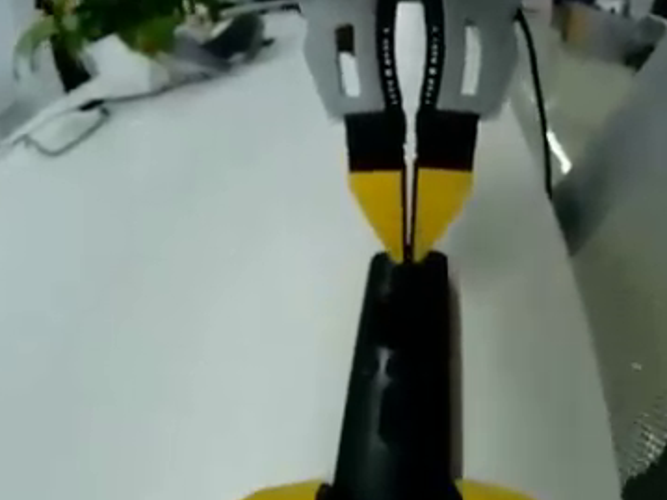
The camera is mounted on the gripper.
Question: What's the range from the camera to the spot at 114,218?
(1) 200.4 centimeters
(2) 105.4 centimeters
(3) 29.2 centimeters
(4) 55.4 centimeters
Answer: (3) 29.2 centimeters

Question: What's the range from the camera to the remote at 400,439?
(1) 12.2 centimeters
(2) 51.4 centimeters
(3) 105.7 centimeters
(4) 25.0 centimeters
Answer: (1) 12.2 centimeters

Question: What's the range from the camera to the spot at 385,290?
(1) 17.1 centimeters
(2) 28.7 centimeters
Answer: (1) 17.1 centimeters

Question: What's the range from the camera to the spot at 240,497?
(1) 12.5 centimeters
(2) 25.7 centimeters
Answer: (1) 12.5 centimeters

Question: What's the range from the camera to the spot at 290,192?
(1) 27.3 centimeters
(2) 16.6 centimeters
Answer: (1) 27.3 centimeters

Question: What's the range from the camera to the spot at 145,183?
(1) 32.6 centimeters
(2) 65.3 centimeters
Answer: (1) 32.6 centimeters

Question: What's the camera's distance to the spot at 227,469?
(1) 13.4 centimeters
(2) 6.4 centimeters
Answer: (1) 13.4 centimeters

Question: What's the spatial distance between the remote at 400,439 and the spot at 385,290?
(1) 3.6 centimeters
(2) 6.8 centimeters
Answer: (2) 6.8 centimeters

